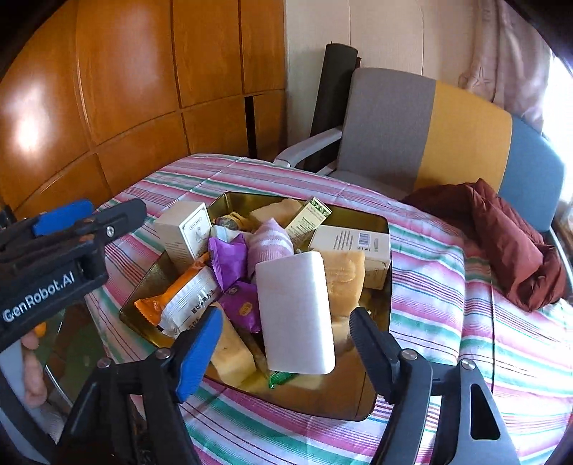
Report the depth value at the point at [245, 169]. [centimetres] 53.9 centimetres or so.
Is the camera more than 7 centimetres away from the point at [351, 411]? yes
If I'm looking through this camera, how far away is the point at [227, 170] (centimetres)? The point at [227, 170] sits about 54.0 centimetres away.
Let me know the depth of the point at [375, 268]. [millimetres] Looks like 219 millimetres.
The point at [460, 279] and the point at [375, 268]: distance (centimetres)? Estimated: 19.1 centimetres.
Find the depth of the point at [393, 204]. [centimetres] Its depth is about 40.9 centimetres.
